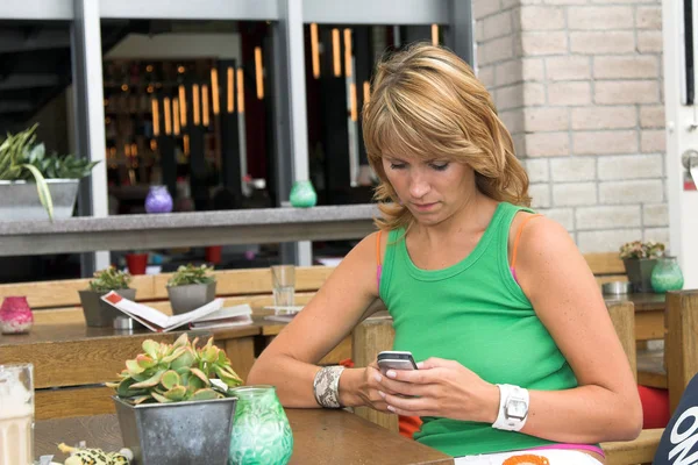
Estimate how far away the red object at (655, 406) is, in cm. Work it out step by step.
Endpoints: (652, 387), (657, 428)
Physical size ≈ 10.1 cm
Size in pixels = √((657 - 652)² + (428 - 387)²) = 41 px
Focal length ≈ 1130 px
Depth = focal length · physical size / size in pixels = 1130 · 10.1 / 41 = 278.4 cm
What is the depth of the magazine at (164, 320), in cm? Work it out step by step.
Endpoints: (101, 298), (223, 306)
Physical size ≈ 32.0 cm
Size in pixels = √((223 - 101)² + (306 - 298)²) = 122 px
Depth = focal length · physical size / size in pixels = 1130 · 32.0 / 122 = 296.4 cm
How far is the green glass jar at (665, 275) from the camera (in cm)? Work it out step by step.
Endpoints: (666, 256), (666, 292)
Physical size ≈ 11.0 cm
Size in pixels = 292 - 256 = 36 px
Depth = focal length · physical size / size in pixels = 1130 · 11.0 / 36 = 345.3 cm
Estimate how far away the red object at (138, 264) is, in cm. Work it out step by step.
Endpoints: (126, 264), (147, 264)
Physical size ≈ 9.3 cm
Size in pixels = 147 - 126 = 21 px
Depth = focal length · physical size / size in pixels = 1130 · 9.3 / 21 = 500.4 cm
